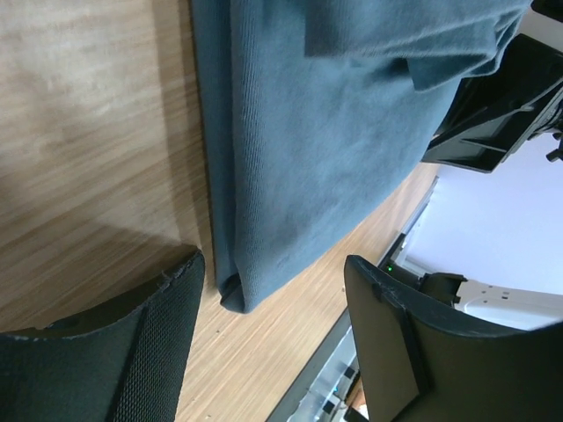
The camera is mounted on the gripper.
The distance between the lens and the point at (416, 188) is 61.1 centimetres.
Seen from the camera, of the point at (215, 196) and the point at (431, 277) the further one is the point at (431, 277).
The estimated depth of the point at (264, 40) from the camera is 9.6 centimetres.
